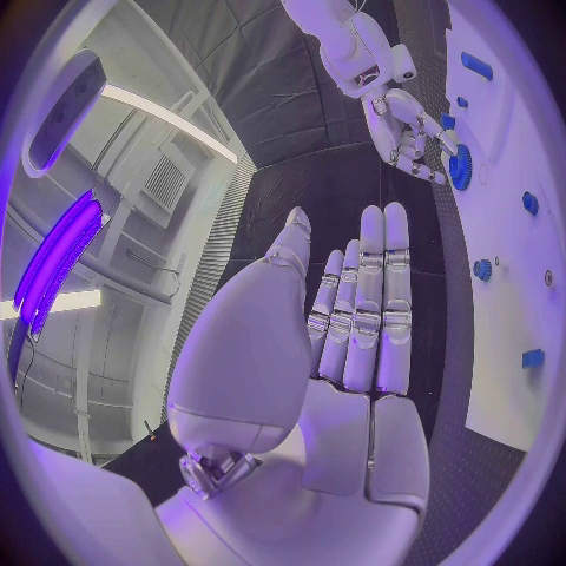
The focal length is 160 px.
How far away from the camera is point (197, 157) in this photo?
1925 millimetres

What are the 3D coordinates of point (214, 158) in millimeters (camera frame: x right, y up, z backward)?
(-1086, 1544, -2013)

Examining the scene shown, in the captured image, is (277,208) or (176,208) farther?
(176,208)

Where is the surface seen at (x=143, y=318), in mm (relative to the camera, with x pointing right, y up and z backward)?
(-1956, -376, -1671)

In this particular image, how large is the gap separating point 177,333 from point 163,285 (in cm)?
67.7

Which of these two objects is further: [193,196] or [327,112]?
[193,196]

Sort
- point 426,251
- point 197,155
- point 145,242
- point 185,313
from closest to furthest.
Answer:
point 426,251
point 185,313
point 145,242
point 197,155

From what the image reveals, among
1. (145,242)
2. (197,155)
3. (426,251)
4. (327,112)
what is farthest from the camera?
(197,155)

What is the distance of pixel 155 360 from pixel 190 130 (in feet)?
6.24

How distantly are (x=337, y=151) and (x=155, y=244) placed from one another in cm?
223.9

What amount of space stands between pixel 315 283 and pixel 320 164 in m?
0.72

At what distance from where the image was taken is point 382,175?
762 mm

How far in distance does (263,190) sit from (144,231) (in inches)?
64.09

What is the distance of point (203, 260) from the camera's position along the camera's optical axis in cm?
133.2

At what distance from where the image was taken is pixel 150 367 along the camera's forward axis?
133.9 centimetres

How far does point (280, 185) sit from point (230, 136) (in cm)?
178.9

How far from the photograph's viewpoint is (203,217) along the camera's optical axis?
1.55 meters

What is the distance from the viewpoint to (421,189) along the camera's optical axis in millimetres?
632

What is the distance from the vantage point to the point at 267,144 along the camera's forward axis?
3.644 feet

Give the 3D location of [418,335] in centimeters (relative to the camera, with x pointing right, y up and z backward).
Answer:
(56.7, -17.3, -53.1)

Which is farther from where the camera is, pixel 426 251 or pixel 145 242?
pixel 145 242

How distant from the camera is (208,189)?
1.72 m

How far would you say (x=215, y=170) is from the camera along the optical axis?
1.82 metres
